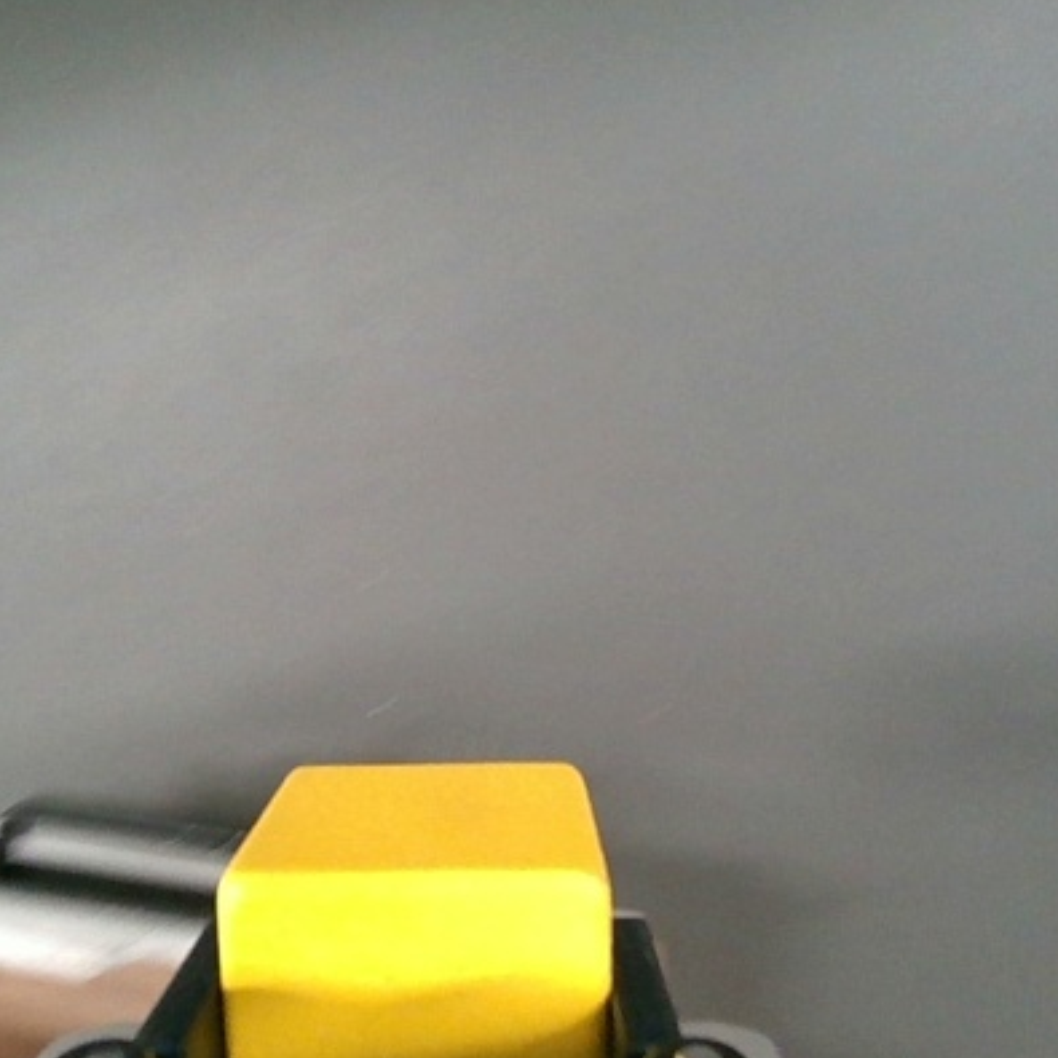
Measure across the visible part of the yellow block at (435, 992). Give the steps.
Physical size ≈ 4.7 cm
Edge pixels: (226, 992), (609, 992)
Size in the image = 609 − 226 = 383 px
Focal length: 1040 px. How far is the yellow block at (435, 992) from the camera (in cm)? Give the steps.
Depth = focal length × physical size ÷ size in the image = 1040 × 4.7 ÷ 383 = 12.8 cm
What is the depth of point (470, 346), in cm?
47.2
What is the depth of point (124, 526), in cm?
52.1
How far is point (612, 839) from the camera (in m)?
0.513
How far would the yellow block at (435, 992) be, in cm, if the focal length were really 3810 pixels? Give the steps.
Depth = focal length × physical size ÷ size in the image = 3810 × 4.7 ÷ 383 = 46.8 cm
